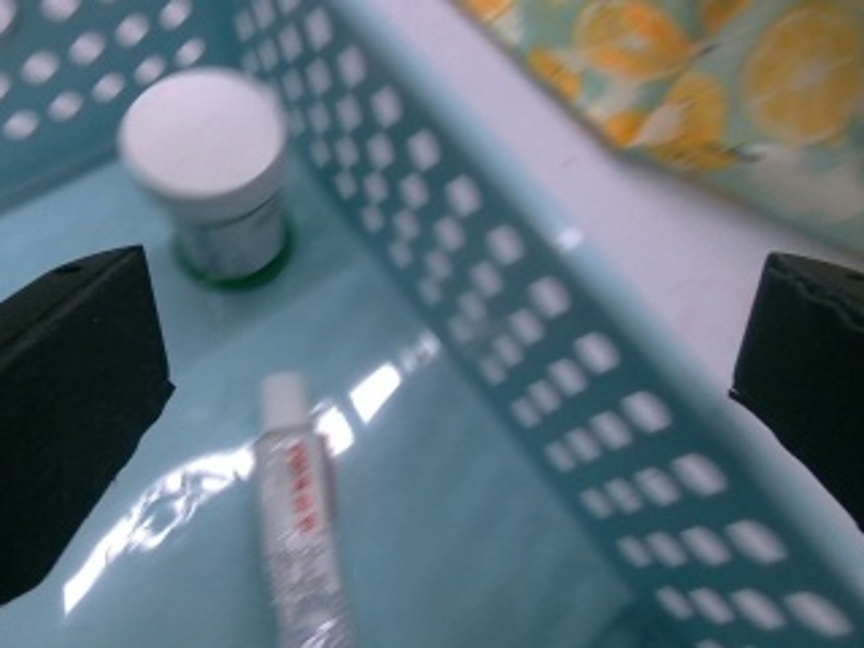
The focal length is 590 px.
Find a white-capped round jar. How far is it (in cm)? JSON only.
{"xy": [209, 149], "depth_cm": 14.6}
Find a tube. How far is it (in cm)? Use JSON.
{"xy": [295, 519], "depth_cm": 14.5}
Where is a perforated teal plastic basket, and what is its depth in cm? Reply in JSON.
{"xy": [592, 365], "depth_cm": 12.3}
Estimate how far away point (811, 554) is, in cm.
9.9
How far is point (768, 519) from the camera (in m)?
0.10
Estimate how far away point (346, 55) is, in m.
0.14
